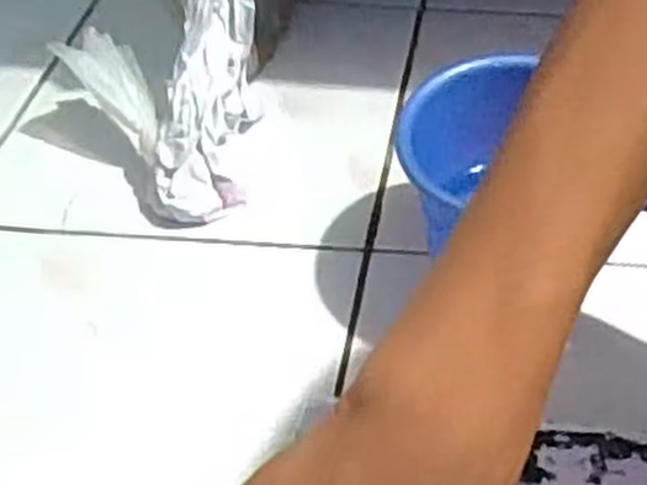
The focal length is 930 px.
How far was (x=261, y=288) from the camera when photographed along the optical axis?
2.167ft

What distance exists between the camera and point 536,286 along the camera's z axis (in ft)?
0.882

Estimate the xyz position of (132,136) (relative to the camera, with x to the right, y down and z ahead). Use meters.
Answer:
(-0.135, -0.081, 0.721)

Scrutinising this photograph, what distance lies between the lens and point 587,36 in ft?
0.940

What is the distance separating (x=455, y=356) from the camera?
0.269 meters

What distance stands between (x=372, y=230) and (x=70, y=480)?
0.788 ft

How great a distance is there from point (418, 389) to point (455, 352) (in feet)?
0.047

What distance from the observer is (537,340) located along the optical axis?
26.6cm

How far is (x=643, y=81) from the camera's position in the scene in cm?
27.6

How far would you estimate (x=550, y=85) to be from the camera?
0.291 meters

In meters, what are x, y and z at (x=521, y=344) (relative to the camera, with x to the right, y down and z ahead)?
(0.058, 0.029, 0.266)

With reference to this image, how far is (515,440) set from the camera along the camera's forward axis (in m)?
0.264

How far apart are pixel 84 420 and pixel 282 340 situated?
0.123 metres

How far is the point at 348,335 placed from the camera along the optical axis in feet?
2.021

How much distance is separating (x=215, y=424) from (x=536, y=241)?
0.376 meters

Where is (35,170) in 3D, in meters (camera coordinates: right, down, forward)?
(-0.205, -0.057, 0.741)

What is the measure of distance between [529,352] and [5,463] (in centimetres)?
41.9

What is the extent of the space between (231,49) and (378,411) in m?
0.458
